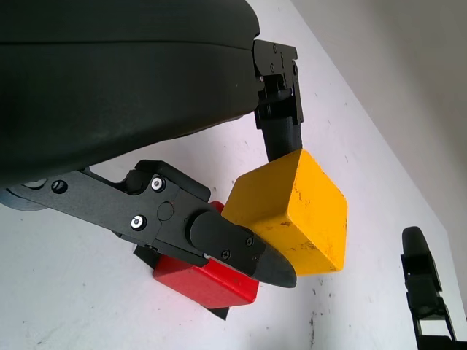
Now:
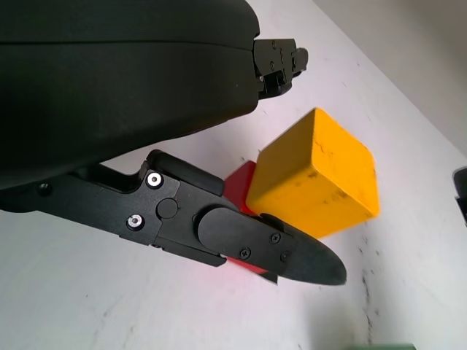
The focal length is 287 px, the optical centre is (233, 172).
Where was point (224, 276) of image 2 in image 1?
[173, 308]
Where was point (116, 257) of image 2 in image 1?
[62, 278]
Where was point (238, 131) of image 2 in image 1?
[216, 158]
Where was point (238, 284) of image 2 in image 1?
[186, 317]
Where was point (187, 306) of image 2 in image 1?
[128, 337]
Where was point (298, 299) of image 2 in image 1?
[243, 338]
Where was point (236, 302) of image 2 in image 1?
[179, 336]
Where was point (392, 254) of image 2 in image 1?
[344, 297]
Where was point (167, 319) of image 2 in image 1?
out of view
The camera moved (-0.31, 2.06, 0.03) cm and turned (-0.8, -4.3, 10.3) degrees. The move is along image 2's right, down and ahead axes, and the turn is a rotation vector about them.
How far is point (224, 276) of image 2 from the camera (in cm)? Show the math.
Same point in image 1: (173, 308)
Lens distortion: small
Corrected for the turn = (173, 308) rotated by (0.8, 4.3, -10.3) degrees = (220, 308)
Parallax in y = 308 - 276 = 32 px
Pixels from centre = 308 - 172 = 136 px
Depth = (focal length * move down - pixels from centre * move ahead) / parallax = (287 * 2.06 - 136 * 0.03) / 32 = (591.22 - 4.08) / 32 = 587.14 / 32 = 18.3 cm
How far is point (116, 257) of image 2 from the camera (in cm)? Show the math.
Same point in image 1: (62, 278)
Lens distortion: small
Corrected for the turn = (62, 278) rotated by (0.8, 4.3, -10.3) degrees = (111, 295)
Parallax in y = 295 - 257 = 38 px
Pixels from centre = 295 - 172 = 123 px
Depth = (focal length * move down - pixels from centre * move ahead) / parallax = (287 * 2.06 - 123 * 0.03) / 38 = (591.22 - 3.69) / 38 = 587.53 / 38 = 15.5 cm
